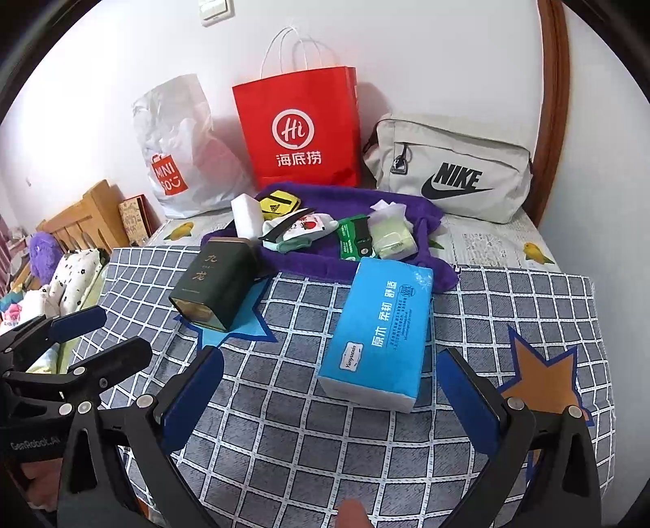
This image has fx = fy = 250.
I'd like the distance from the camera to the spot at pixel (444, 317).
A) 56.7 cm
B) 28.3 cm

B) 28.3 cm

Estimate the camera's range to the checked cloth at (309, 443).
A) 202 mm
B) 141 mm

A) 202 mm

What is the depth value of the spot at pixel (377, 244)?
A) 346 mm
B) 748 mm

A) 346 mm

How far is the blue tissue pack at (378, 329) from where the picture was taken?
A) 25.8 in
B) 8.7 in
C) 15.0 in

B) 8.7 in

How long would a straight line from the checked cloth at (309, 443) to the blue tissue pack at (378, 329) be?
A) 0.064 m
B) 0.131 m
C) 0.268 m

B) 0.131 m

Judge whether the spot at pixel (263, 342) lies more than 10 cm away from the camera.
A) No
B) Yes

B) Yes

